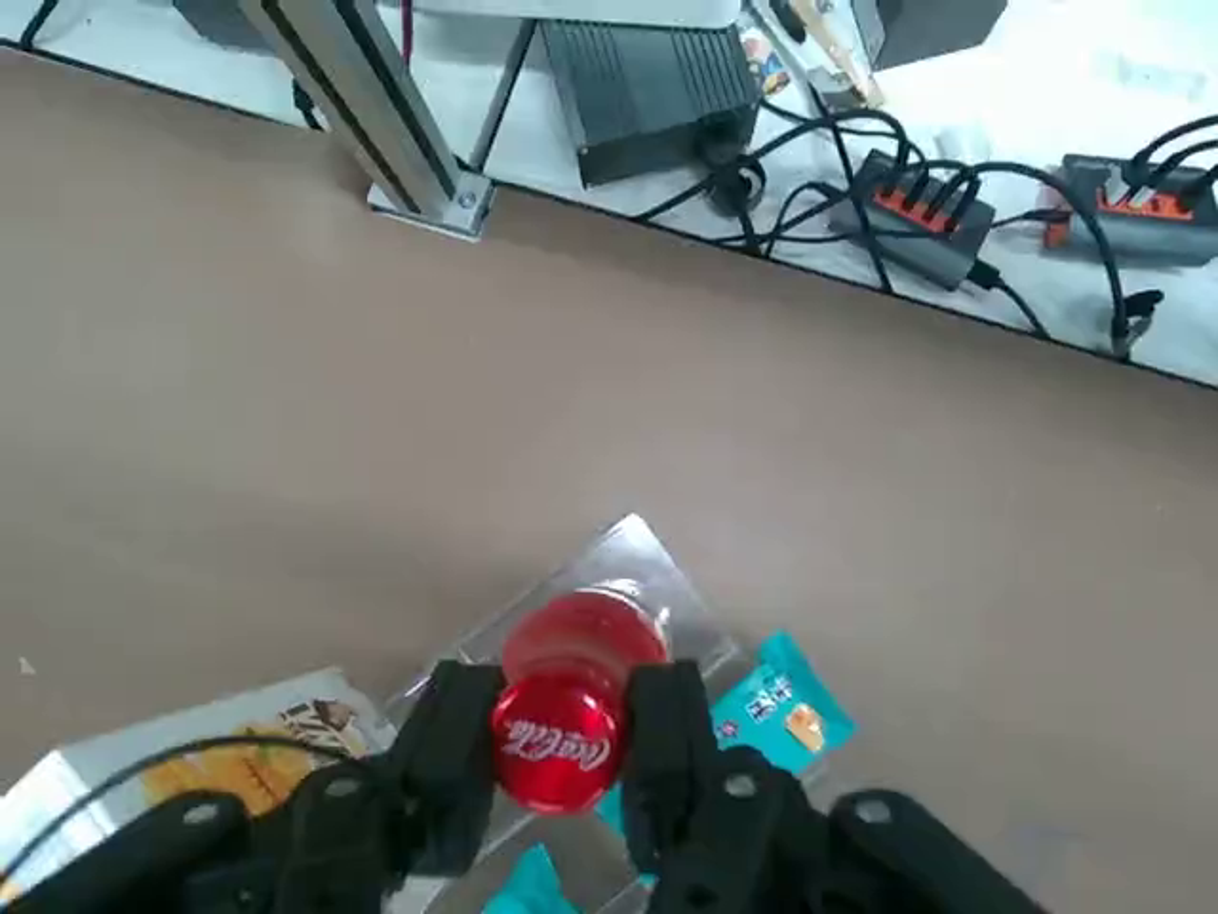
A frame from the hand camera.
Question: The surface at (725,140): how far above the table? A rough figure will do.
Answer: 26 mm.

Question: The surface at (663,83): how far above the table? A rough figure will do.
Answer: 52 mm.

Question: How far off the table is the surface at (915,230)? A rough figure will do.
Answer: 22 mm.

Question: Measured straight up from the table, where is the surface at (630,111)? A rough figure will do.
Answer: 52 mm.

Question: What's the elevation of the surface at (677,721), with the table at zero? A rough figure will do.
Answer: 354 mm.

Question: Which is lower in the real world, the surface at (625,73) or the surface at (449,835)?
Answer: The surface at (625,73).

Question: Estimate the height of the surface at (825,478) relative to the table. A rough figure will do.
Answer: 0 mm.

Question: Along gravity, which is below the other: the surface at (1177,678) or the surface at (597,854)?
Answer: The surface at (1177,678).

